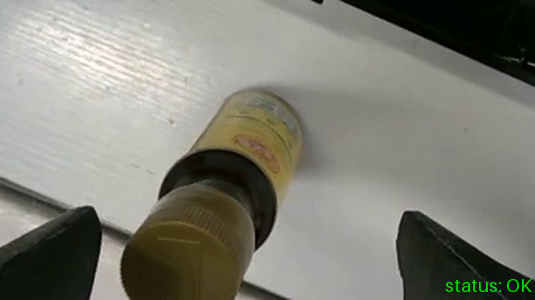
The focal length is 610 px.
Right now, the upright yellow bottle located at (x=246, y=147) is 4.7 centimeters from the gripper tips.
